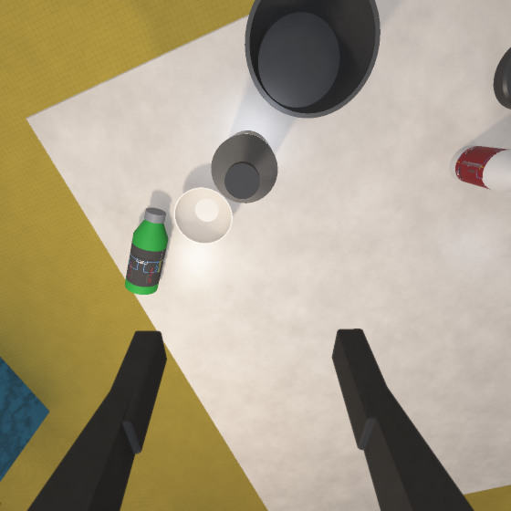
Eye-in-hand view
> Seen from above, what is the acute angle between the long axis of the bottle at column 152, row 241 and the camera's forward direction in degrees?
18
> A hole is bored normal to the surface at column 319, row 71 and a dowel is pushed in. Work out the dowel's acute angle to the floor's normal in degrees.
0
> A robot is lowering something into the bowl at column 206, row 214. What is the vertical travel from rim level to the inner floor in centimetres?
3.7
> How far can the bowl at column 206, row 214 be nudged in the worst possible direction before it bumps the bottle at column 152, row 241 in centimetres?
1.8
